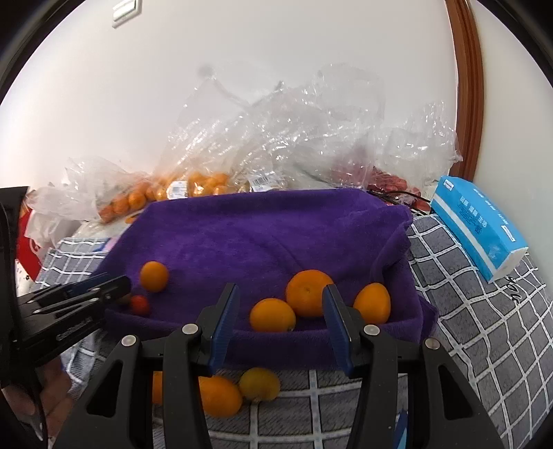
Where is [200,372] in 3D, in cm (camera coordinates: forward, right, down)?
(6.2, -2.9, 5.0)

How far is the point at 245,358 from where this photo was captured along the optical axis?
0.423 feet

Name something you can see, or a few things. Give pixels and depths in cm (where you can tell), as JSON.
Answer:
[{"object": "small red fruit", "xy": [138, 303], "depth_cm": 16.4}, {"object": "blue tissue pack", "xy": [480, 221]}, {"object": "yellowish fruit", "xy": [259, 384], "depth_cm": 11.3}, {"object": "orange", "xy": [273, 315], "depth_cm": 14.6}, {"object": "checked cloth", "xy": [484, 328]}]

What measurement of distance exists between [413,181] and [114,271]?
482 mm

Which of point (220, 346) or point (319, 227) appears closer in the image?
point (220, 346)

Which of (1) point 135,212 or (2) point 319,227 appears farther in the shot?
(1) point 135,212

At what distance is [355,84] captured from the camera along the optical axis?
183 millimetres

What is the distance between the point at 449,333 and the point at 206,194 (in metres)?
0.37

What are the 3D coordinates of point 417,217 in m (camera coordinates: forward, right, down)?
(0.257, 0.193, -0.026)

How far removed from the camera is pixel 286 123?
0.28 meters

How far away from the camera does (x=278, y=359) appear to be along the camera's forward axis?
5.02 inches

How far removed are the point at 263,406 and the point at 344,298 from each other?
11.5cm

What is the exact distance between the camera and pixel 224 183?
0.35 metres

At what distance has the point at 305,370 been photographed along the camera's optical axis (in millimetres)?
135

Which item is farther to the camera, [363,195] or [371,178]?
[371,178]

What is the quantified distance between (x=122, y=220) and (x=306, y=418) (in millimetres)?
435

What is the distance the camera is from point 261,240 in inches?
9.88

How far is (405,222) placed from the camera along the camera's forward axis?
0.16 meters
